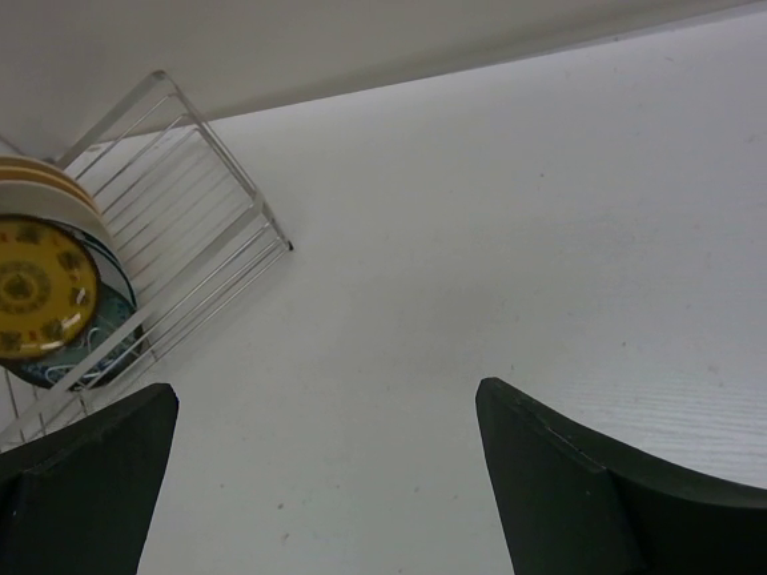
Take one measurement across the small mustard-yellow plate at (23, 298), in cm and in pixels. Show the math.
True span ~ 13.7 cm
Opposite edges: (8, 216), (8, 361)
Apparent span = 361 - 216 = 145 px
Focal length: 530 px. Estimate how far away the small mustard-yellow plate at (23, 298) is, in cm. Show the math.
Distance from the camera = focal length * true span / apparent span = 530 * 13.7 / 145 = 50.1 cm
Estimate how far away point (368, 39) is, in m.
0.591
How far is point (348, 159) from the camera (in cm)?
60.6
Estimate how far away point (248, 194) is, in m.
0.645
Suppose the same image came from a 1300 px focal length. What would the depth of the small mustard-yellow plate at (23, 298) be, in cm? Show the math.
Distance from the camera = focal length * true span / apparent span = 1300 * 13.7 / 145 = 122.8 cm
